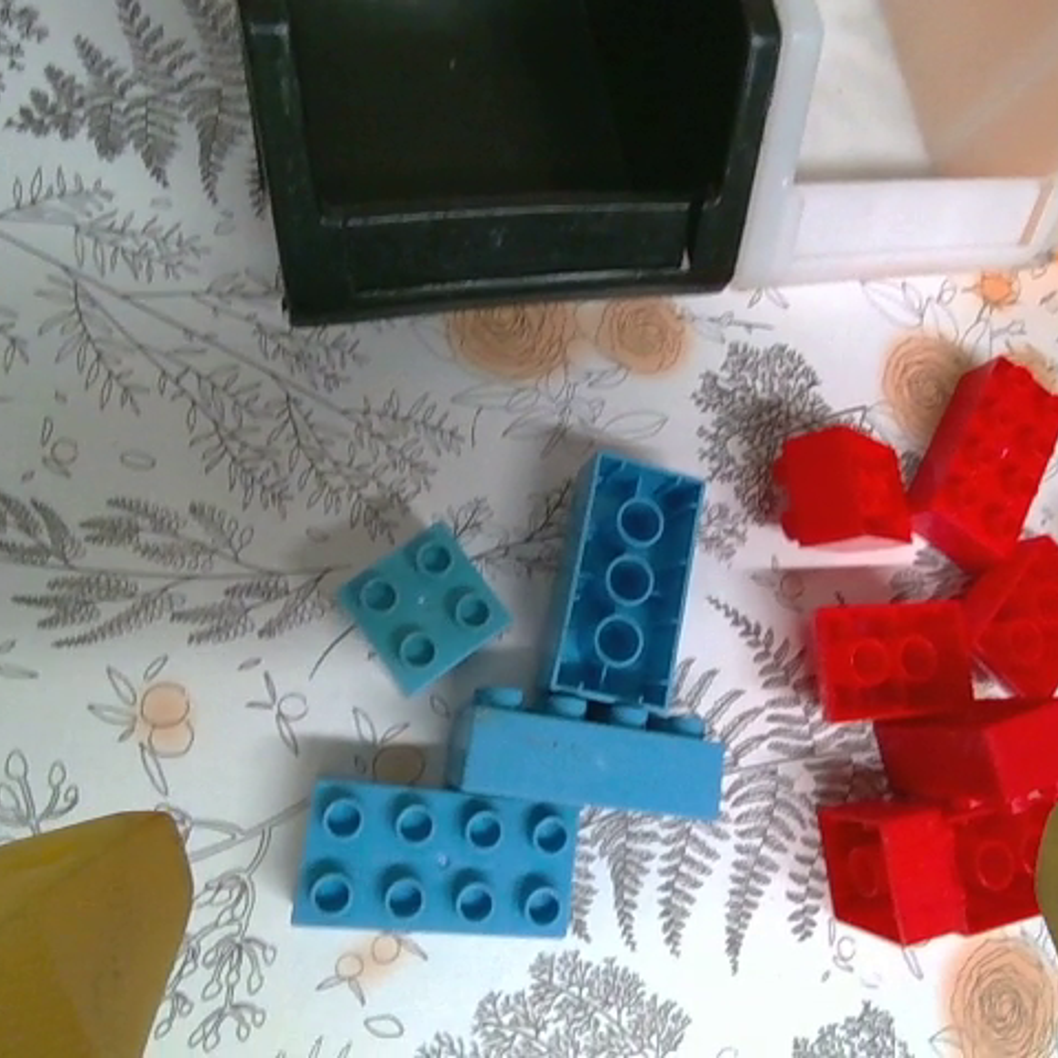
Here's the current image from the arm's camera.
What horizontal direction, left or right, takes the blue brick seen at (x=400, y=858) to the white bin seen at (x=937, y=131) in this picture?
Answer: right
which direction does the white bin seen at (x=937, y=131) need to be dragged to reach the black bin seen at (x=468, y=153), right or left?
Answer: left
To put the white bin seen at (x=937, y=131) at the blue brick seen at (x=400, y=858), which way in the frame must it move? Answer with up or down.
Answer: down
Toward the blue brick seen at (x=400, y=858) in the image: is the black bin seen at (x=468, y=153) moved up or down?
Answer: down
I'm curious, is the blue brick seen at (x=400, y=858) narrower than 20 mm?
Answer: Nope
The blue brick seen at (x=400, y=858) is where the white bin seen at (x=937, y=131) needs to go. Does it have to move closer to the camera or farther from the camera?
Answer: closer
